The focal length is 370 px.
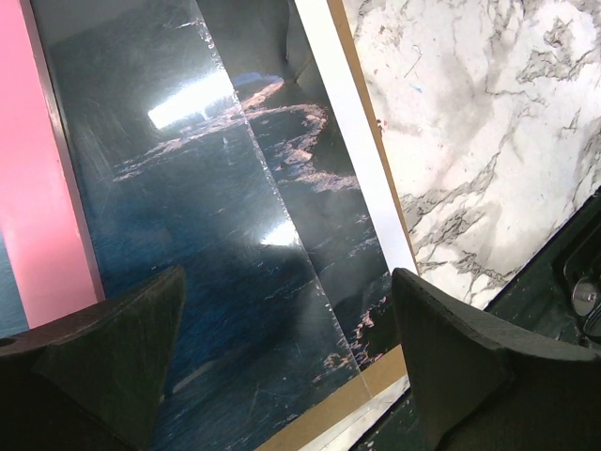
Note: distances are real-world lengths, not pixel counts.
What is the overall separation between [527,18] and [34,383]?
1.033ft

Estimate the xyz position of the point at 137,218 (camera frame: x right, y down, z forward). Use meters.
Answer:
(-0.066, -0.005, 0.145)

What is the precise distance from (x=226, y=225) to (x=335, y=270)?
0.060m

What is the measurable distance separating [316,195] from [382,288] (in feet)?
0.208

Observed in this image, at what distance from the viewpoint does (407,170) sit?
207mm

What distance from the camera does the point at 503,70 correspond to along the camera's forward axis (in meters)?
0.236

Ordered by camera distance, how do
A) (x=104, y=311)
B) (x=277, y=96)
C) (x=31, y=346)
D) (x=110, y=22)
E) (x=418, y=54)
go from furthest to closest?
1. (x=418, y=54)
2. (x=277, y=96)
3. (x=110, y=22)
4. (x=104, y=311)
5. (x=31, y=346)

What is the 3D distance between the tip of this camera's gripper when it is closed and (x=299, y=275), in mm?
29

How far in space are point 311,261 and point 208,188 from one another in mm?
60

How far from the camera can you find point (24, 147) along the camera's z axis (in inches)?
4.97

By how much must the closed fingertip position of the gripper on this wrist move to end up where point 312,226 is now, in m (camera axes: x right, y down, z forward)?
(0.011, -0.020, 0.032)

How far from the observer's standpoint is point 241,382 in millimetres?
168

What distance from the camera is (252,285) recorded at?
16.7 centimetres

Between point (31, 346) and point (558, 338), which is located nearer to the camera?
point (31, 346)

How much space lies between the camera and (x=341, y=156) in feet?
0.608

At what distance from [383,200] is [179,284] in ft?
0.367

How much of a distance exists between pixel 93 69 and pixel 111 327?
9.9 cm

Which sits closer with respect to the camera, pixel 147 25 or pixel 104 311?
pixel 104 311

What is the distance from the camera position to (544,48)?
25.2 cm

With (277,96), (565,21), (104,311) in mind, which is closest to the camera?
(104,311)

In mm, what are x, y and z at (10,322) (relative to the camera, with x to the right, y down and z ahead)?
(-104, 33, 129)

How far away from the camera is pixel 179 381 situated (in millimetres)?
156

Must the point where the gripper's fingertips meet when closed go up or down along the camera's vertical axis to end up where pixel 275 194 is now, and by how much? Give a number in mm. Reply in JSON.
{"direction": "up", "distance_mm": 35}

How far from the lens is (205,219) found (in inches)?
6.17

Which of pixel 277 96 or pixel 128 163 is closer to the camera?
pixel 128 163

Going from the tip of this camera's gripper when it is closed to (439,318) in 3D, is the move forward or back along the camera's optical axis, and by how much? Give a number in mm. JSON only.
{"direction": "back", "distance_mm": 52}

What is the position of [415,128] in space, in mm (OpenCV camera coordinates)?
(63, -58, 208)
